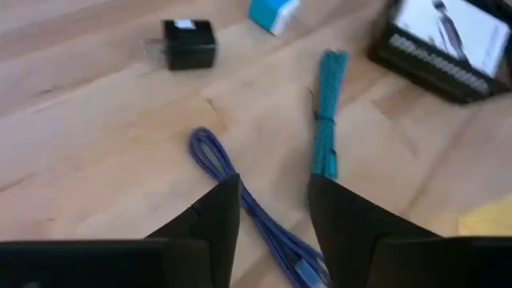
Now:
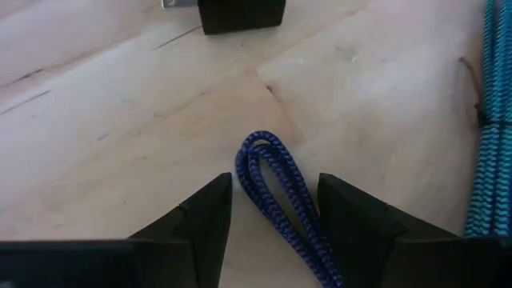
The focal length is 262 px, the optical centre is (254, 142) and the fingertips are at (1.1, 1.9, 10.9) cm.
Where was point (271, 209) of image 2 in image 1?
[210, 168]
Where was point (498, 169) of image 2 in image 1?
[323, 139]
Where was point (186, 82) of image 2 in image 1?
[158, 97]
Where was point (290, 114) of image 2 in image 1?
[220, 115]
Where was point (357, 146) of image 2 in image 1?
[257, 134]
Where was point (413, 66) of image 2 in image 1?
[285, 93]
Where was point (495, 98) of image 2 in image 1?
[321, 107]
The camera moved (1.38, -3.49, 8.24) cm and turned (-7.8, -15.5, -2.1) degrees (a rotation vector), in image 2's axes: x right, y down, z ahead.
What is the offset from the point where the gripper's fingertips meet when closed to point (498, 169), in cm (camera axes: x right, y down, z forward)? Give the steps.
Same point in image 1: (323, 139)
Lens distortion: small
Corrected for the turn = (323, 139) rotated by (7.8, 15.5, 2.1) degrees = (409, 105)
Disparity in x = 409 - 498 = -89 px
Pixels from centre = 409 - 254 = 155 px
Depth = (focal length * move right - pixels from centre * move ahead) / disparity = (262 * 1.38 - 155 * 8.24) / (-89) = (361.56 - 1277.2) / (-89) = -915.64 / (-89) = 10.3 cm
Right of the camera: about 9.8 cm
Down from the camera: about 1.1 cm
From the fingertips = (right, down, depth) - fingertips = (9.8, 1.1, 10.3) - (1.1, 1.9, 10.9) = (8.7, -0.8, -0.6) cm
Between the fingers? no
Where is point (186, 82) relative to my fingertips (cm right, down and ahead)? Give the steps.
Same point in image 1: (158, 97)
Lens distortion: small
Corrected for the turn = (158, 97) rotated by (7.8, 15.5, 2.1) degrees = (233, 61)
Disparity in x = 233 - 186 = 47 px
Pixels from centre = 233 - 254 = -21 px
Depth = (focal length * move right - pixels from centre * move ahead) / disparity = (262 * 1.38 - (-21) * 8.24) / 47 = (361.56 - (-173.04)) / 47 = 534.6 / 47 = 11.4 cm
Right of the camera = (x - centre x) * depth / focal length = (186 - 254) * 11.4 / 262 = -3.0 cm
Down from the camera = (y - centre y) * depth / focal length = (82 - 142) * 11.4 / 262 = -2.6 cm
From the fingertips = (right, down, depth) - fingertips = (-3.0, -2.6, 11.4) - (1.1, 1.9, 10.9) = (-4.1, -4.5, 0.5) cm
Between the fingers? no
